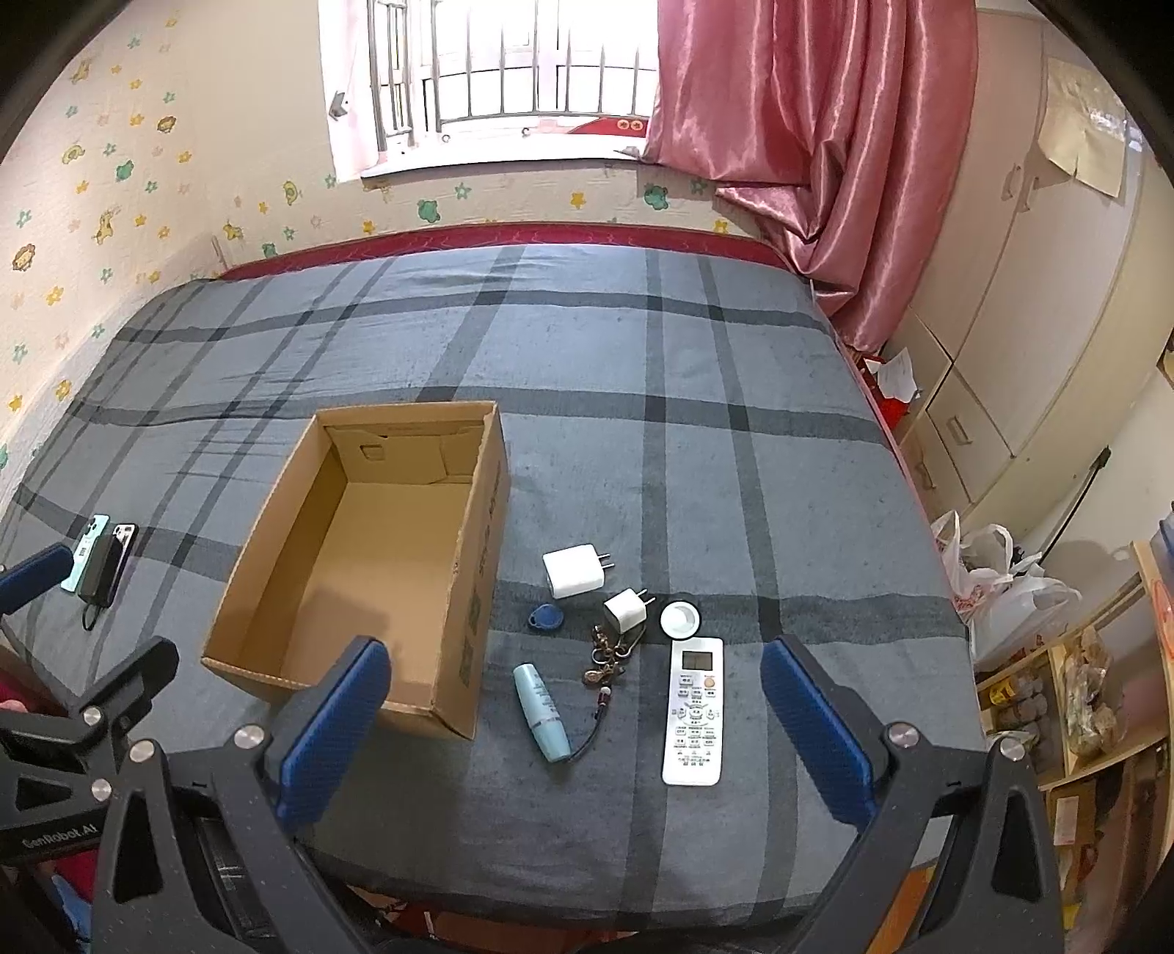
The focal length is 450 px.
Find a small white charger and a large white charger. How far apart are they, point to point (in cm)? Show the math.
Small white charger: pixel (624, 610), depth ≈ 39.8 cm
Large white charger: pixel (574, 571), depth ≈ 42.3 cm
Gap in the image plane ≈ 5.5 cm
Depth gap = 42.3 − 39.8 = 2.5 cm
Straight-line distance = √(gap in the image plane² + depth gap²) = √(5.5² + 2.5²) = 6.0 cm
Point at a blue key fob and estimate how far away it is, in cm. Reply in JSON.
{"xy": [544, 618], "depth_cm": 41.0}
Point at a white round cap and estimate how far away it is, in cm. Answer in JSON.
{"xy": [681, 618], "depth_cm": 38.0}
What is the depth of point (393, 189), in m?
1.07
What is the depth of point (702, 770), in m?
0.31
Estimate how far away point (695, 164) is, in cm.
91.3
